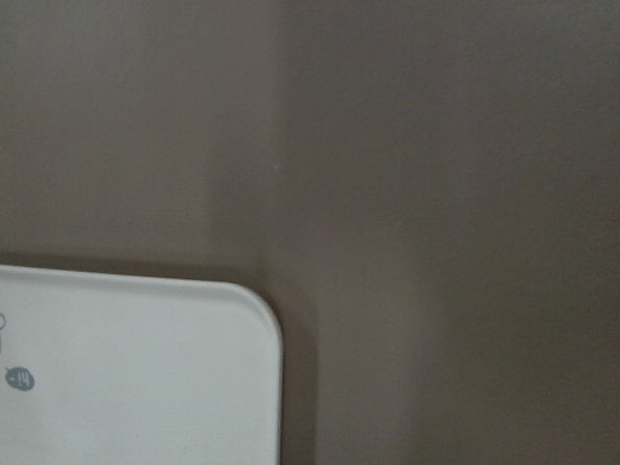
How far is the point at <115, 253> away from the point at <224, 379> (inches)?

About 4.2 inches apart.

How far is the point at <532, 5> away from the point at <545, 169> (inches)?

About 2.9 inches apart.

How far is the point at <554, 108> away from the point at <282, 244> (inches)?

About 5.7 inches apart.

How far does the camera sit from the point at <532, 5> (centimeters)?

21.1 centimeters, roughly.

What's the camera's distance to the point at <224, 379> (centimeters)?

About 27.0 centimeters from the camera.

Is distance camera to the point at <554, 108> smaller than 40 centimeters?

yes

